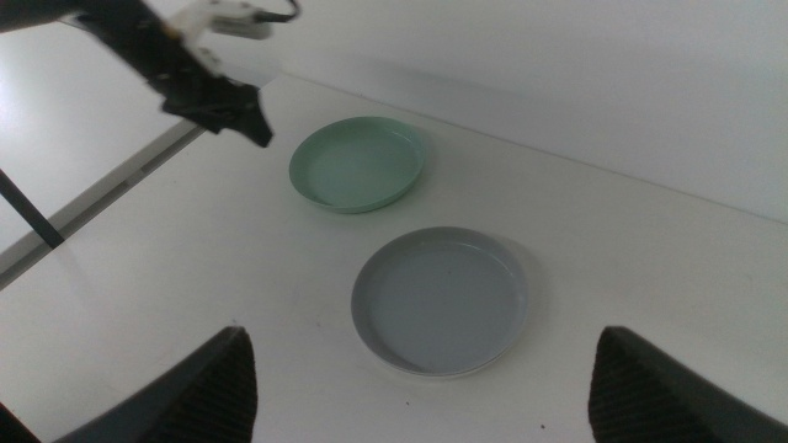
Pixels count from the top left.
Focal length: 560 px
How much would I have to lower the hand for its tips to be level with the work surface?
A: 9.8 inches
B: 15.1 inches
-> B
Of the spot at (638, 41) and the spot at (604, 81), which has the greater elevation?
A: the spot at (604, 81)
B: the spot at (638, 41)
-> B
